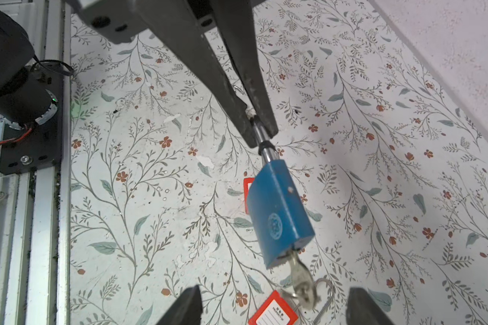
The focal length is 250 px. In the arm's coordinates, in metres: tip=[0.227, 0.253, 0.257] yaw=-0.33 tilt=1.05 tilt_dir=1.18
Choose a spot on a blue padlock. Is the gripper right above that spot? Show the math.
Blue padlock: pixel (279, 216)
Where the gripper would land: (251, 322)
Gap right in the image ≈ 0.003 m
Gap up in the image ≈ 0.029 m
Image right, in the arm's axes = (cos(yaw), sin(yaw)) = (cos(-0.33), sin(-0.33)) = (0.946, -0.324)
Image up, in the arm's axes = (-sin(yaw), cos(yaw)) = (0.324, 0.946)
Move = gap right · image right + gap up · image up = 0.003 · (0.946, -0.324) + 0.029 · (0.324, 0.946) = (0.012, 0.026) m
Goal = tip + move = (0.227, 0.253) + (0.012, 0.026) = (0.239, 0.279) m
Distance to move = √(0.012² + 0.026²) = 0.029 m
Lined up (within 0.02 m)? 0.029 ≥ 0.02, so no
